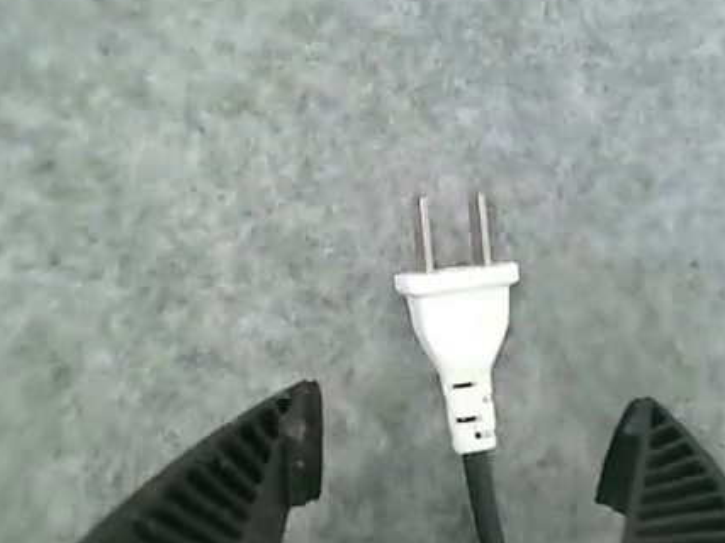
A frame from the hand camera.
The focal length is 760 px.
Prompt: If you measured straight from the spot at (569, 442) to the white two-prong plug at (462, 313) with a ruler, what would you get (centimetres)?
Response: About 4.1 centimetres.

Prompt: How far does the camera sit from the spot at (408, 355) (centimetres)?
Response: About 16.0 centimetres.

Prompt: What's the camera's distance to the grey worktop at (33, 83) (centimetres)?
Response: About 14.7 centimetres.

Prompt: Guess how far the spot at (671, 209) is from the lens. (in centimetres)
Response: About 17.7 centimetres.

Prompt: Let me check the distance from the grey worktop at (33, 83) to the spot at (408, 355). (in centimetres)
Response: About 9.0 centimetres.

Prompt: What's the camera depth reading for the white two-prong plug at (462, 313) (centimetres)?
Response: About 15.3 centimetres.

